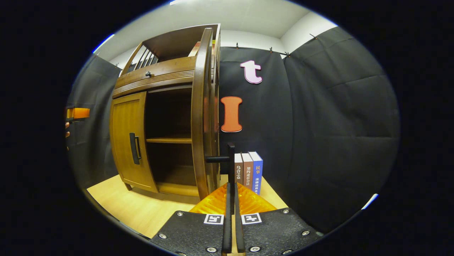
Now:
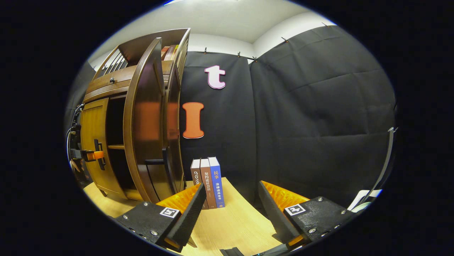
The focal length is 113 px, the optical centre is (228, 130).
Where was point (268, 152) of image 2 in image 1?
[303, 149]
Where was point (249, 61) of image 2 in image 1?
[282, 56]
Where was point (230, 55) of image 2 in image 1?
[262, 50]
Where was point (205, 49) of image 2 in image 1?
[237, 45]
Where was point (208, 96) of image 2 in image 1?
[245, 91]
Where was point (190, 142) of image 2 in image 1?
[228, 136]
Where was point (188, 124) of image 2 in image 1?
[226, 118]
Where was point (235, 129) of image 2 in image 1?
[273, 125]
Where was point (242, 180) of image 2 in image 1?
[275, 176]
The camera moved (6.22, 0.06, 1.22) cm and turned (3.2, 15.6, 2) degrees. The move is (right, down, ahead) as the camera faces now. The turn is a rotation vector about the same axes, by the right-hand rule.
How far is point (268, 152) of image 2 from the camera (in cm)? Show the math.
In image 1: (303, 149)
Lens distortion: too large to triangulate
Estimated depth ≈ 89.5 cm
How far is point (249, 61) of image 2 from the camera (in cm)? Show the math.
In image 1: (282, 56)
Lens distortion: too large to triangulate
Estimated depth ≈ 114.6 cm
